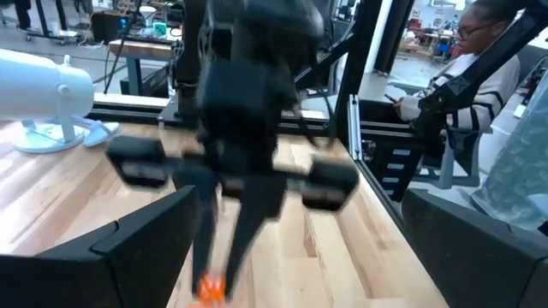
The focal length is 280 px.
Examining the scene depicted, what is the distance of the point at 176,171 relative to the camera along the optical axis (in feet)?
0.680

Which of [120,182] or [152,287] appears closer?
[152,287]

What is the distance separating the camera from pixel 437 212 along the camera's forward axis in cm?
8.7

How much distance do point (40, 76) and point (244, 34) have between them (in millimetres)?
446

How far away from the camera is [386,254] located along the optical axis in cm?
38.7

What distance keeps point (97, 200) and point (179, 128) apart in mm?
283

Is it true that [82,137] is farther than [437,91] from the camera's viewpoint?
No

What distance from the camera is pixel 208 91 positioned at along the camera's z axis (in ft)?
0.582

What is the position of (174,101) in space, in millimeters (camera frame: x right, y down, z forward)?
(-258, -139, 701)

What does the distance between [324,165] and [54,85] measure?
51.3 cm

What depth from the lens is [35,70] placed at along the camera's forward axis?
1.474 ft

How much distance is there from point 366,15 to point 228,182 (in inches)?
20.61

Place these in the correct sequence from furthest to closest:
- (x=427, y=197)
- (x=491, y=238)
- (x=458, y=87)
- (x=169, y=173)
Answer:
(x=458, y=87)
(x=169, y=173)
(x=427, y=197)
(x=491, y=238)

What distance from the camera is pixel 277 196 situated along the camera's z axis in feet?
0.674

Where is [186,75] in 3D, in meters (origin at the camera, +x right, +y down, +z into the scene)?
(-0.184, -0.165, 0.566)

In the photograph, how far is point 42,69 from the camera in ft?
1.512

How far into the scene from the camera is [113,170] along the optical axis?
1.615 feet

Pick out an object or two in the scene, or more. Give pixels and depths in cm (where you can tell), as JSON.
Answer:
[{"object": "seated person", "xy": [479, 51]}, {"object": "die", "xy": [210, 289], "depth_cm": 18.6}]
